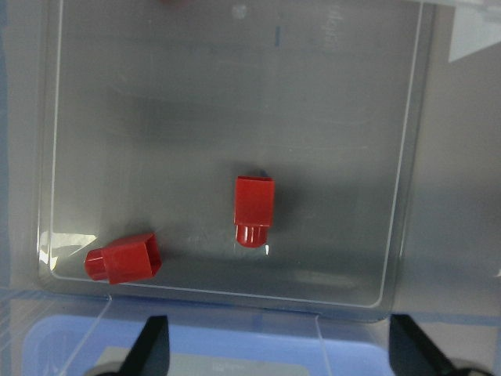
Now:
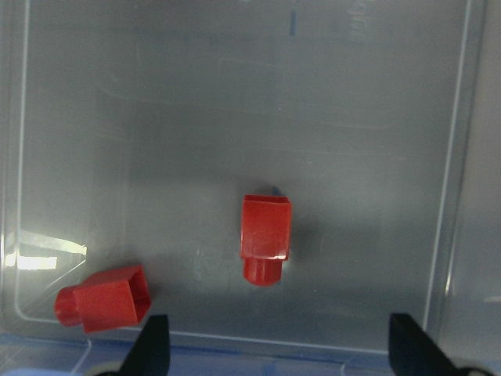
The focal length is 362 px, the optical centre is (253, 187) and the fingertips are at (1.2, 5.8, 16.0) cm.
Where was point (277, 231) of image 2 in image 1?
[263, 203]
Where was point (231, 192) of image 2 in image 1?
[226, 174]
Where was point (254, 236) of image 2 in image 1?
[245, 207]
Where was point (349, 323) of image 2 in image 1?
[323, 281]
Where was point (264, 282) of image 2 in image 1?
[253, 244]
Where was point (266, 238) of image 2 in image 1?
[254, 208]
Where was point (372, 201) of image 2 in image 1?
[341, 182]
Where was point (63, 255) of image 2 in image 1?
[89, 225]
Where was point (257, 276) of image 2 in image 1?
[247, 239]
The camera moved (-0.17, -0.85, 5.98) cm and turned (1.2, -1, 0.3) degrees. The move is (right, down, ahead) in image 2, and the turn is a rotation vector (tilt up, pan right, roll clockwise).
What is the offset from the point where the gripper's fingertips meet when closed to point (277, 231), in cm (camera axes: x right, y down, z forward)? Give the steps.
In image 1: (263, 203)
Lens distortion: small
Without the rotation = (263, 203) rotated by (-1.2, 1, -0.3) degrees = (269, 211)
Parallax in y = 211 - 231 = -20 px
Pixels from centre = 211 - 187 = 24 px
Depth = (focal length * move down - pixels from centre * move ahead) / parallax = (362 * (-0.85) - 24 * 5.98) / (-20) = (-307.7 - 143.52) / (-20) = -451.22 / (-20) = 22.6 cm
Right of the camera = (x - centre x) * depth / focal length = (277 - 253) * 22.6 / 362 = 1.5 cm
Down from the camera = (y - centre y) * depth / focal length = (231 - 187) * 22.6 / 362 = 2.7 cm
Offset = (right, down, depth) - fingertips = (1.5, 2.7, 22.6) - (1.2, 5.8, 16.0) = (0.3, -3.1, 6.6) cm
Between the fingers? no
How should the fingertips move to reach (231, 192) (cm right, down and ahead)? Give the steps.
In image 1: (226, 174)
Lens distortion: small, but the parallax is too slight for a reliable depth
Depth by eye ≈ 25.7 cm
Right of the camera = (x - centre x) * depth / focal length = (231 - 253) * 25.7 / 362 = -1.6 cm
Down from the camera = (y - centre y) * depth / focal length = (192 - 187) * 25.7 / 362 = 0.4 cm
Offset = (right, down, depth) - fingertips = (-1.6, 0.4, 25.7) - (1.2, 5.8, 16.0) = (-2.8, -5.4, 9.7) cm
Between the fingers? no
